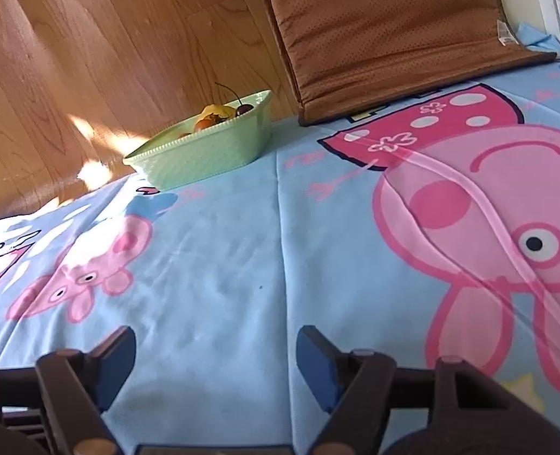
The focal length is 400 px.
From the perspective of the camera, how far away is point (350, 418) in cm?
6.7

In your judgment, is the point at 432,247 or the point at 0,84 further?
the point at 0,84

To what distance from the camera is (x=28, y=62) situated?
536mm

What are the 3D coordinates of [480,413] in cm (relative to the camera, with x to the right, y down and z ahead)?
(3.9, 3.4, 6.3)

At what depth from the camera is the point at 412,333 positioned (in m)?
0.167

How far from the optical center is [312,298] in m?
0.207

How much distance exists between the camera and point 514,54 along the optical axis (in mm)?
445

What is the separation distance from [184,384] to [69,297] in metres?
0.169

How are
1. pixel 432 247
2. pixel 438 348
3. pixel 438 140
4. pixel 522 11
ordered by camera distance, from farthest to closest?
pixel 522 11 > pixel 438 140 > pixel 432 247 > pixel 438 348

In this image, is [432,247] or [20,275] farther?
[20,275]

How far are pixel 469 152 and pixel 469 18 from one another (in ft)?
1.298

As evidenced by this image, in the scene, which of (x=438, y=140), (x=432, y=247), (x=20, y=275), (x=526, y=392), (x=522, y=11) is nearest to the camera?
(x=526, y=392)

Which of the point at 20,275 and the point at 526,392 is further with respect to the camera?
the point at 20,275

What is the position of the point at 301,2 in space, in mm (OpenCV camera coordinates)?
(41, -316, 510)

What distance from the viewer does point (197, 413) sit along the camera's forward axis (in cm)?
16.5

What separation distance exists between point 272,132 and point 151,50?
0.232 meters

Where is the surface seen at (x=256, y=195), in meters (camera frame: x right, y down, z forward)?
(-0.020, -0.027, 0.342)

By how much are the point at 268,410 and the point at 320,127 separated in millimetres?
358

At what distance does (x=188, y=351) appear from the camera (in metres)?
0.202

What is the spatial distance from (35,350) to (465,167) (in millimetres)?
335

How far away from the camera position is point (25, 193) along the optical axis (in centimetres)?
65.8

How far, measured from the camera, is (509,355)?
13.9cm

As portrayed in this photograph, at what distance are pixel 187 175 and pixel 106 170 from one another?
0.915 ft
